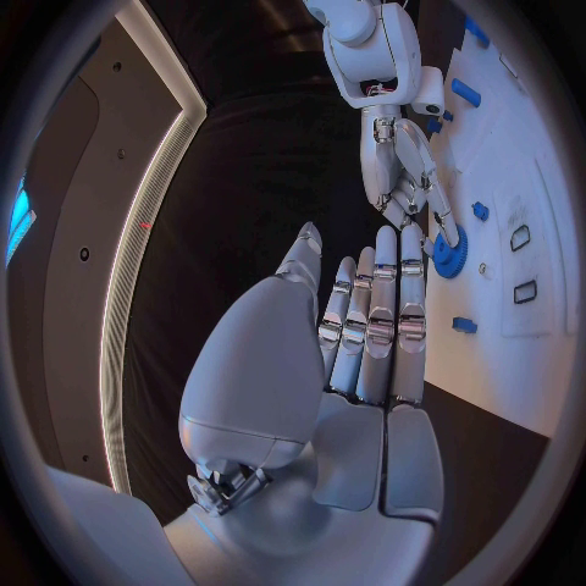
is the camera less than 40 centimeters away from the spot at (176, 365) nope
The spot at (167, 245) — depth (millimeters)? Somewhere near 834 millimeters.
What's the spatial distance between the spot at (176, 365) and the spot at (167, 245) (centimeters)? Looks like 58.4 centimeters.
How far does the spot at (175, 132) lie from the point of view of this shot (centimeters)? 92.5 centimeters.
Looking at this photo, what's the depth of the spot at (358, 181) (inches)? It's 24.9 inches away.
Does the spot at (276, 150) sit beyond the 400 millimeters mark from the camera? yep
